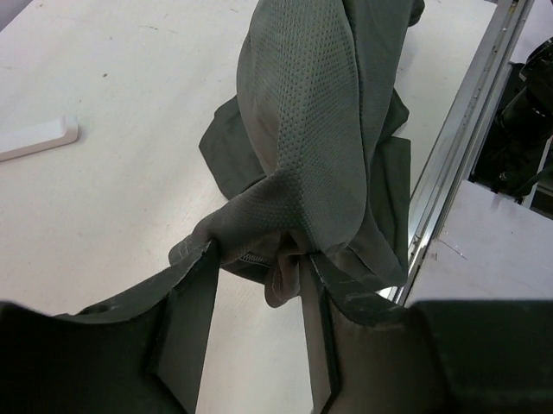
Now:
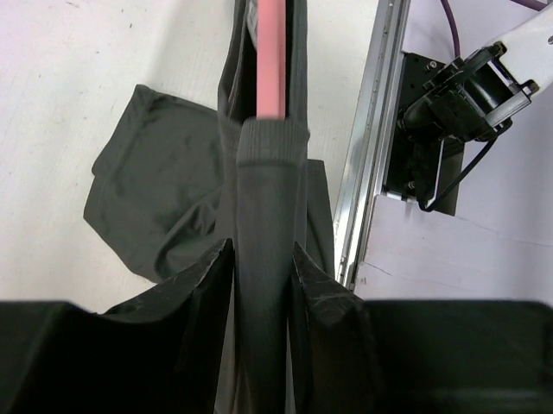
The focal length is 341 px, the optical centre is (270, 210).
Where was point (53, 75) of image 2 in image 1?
[207, 51]
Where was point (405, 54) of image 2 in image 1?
[512, 65]
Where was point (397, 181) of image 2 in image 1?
[487, 173]
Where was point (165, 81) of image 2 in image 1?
hidden
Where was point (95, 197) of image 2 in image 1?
[211, 134]
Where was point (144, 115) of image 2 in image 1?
hidden
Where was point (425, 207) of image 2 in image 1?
[519, 202]
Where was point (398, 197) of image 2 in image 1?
[487, 186]
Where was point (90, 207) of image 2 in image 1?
[205, 138]
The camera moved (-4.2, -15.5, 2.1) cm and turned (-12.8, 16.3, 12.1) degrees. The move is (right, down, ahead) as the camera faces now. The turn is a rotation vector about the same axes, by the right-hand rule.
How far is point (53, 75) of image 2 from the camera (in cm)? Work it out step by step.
Match in image 1: (207, 51)
Lens distortion: small
Corrected for the turn = (207, 51) rotated by (12.8, -16.3, -12.1) degrees = (26, -49)
Disparity in y = -49 - 75 = -124 px
Pixels from centre = -49 - 210 = -259 px
Depth = (focal length · move down - pixels from centre · move ahead) / disparity = (341 · (-15.5) - (-259) · 2.1) / (-124) = (-5285.5 - (-543.9)) / (-124) = -4741.6 / (-124) = 38.2 cm
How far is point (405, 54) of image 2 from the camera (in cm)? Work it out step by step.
Match in image 1: (512, 65)
Lens distortion: small
Corrected for the turn = (512, 65) rotated by (12.8, -16.3, -12.1) degrees = (369, -47)
Disparity in y = -47 - 54 = -101 px
Pixels from centre = -47 - 210 = -257 px
Depth = (focal length · move down - pixels from centre · move ahead) / disparity = (341 · (-15.5) - (-257) · 2.1) / (-101) = (-5285.5 - (-539.7)) / (-101) = -4745.8 / (-101) = 47.0 cm
